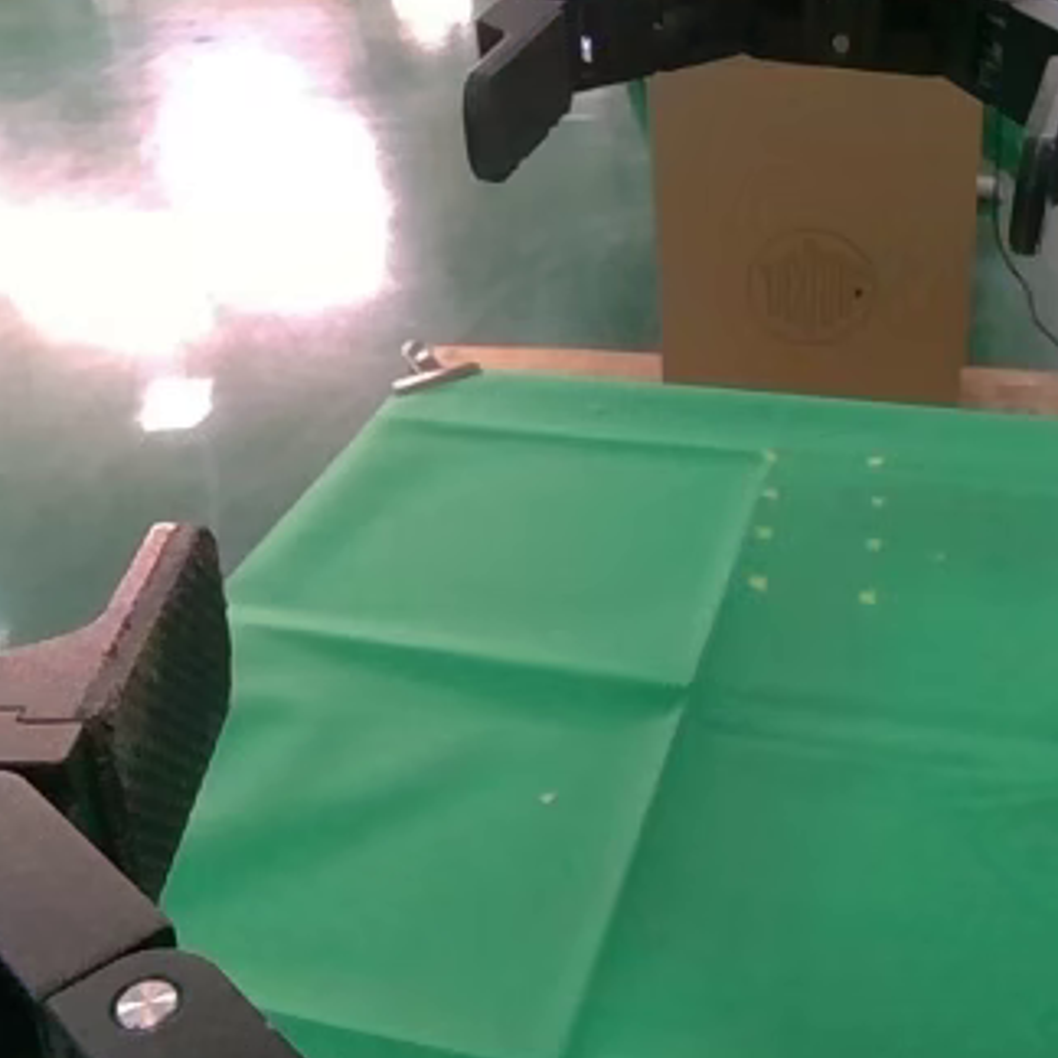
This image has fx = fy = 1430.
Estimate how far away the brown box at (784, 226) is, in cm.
195.3
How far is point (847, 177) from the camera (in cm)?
190.9
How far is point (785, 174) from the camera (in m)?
1.915
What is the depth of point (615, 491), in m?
1.045
